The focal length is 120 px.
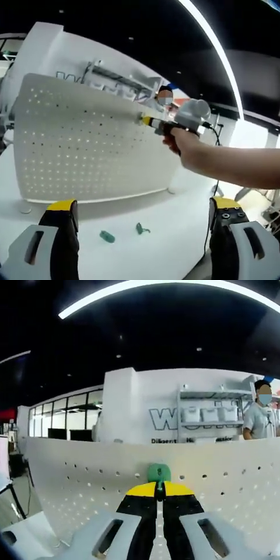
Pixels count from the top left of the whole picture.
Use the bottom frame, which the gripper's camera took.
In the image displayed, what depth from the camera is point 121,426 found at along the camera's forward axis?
257.2cm

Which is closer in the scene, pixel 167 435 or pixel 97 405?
pixel 167 435

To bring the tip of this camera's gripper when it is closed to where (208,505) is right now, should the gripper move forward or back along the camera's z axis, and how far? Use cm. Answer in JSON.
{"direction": "back", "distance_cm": 1.8}

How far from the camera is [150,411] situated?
2.69 m

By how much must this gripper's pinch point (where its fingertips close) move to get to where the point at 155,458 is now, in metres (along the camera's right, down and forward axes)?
(-0.016, -0.018, 0.006)

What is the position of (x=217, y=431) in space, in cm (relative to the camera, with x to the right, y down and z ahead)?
(160.3, 24.5, 221.2)

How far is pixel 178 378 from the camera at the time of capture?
2.57 metres

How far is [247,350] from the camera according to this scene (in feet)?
4.78

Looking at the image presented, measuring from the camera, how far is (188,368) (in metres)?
2.52

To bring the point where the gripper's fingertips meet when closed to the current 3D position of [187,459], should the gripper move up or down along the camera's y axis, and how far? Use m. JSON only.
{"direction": "up", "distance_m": 0.018}

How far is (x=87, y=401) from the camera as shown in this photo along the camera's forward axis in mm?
3753

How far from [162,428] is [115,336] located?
6.715 feet

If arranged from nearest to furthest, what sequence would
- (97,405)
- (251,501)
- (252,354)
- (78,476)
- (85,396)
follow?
(251,501), (78,476), (252,354), (97,405), (85,396)

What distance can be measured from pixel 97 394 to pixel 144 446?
3879 millimetres

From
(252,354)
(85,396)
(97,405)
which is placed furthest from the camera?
(85,396)

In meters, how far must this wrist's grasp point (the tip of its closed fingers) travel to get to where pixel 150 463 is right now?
0.03

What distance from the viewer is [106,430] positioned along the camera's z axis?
264.5cm

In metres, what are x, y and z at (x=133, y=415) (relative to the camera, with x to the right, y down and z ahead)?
(-0.143, -0.092, 2.621)

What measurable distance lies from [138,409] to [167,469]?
2.66 m

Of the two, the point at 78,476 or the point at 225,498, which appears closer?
the point at 225,498

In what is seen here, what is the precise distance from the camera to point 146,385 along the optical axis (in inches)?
109.33

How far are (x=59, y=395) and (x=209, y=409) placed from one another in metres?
5.08

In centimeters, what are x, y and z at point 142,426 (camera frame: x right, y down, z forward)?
(5.7, 14.7, 270.4)

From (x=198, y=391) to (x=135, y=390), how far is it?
1.38 m

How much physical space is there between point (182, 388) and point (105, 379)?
182.5cm

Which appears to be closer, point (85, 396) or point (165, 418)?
point (165, 418)

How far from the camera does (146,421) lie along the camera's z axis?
2.69 meters
